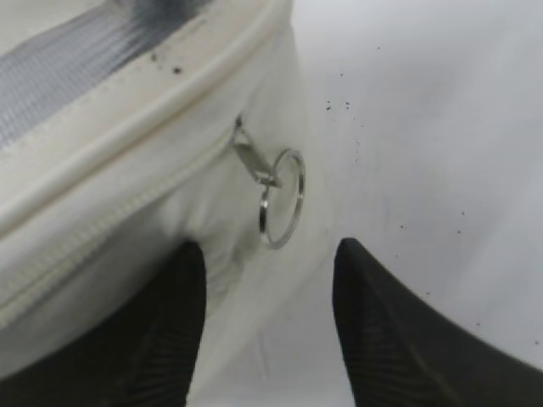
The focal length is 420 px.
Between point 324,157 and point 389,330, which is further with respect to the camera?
point 324,157

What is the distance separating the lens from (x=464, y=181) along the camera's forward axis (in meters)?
0.172

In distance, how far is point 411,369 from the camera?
0.063 meters

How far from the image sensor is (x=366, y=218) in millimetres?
179

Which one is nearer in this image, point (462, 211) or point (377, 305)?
point (377, 305)

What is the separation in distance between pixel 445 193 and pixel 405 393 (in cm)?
12.2

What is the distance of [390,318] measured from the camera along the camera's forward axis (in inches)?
3.10

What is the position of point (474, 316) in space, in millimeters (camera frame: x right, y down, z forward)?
(72, 46, 151)

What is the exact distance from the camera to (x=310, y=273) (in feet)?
0.585

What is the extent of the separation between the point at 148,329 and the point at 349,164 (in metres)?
0.135

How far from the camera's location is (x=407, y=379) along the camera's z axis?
0.064 metres

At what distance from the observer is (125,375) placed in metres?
0.062

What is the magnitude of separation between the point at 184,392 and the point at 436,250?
10.9 centimetres

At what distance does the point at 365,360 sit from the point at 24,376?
65mm

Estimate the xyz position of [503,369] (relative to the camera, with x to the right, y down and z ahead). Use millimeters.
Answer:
(34, 27, 62)

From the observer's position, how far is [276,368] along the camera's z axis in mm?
166

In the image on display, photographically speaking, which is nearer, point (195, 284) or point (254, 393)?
point (195, 284)
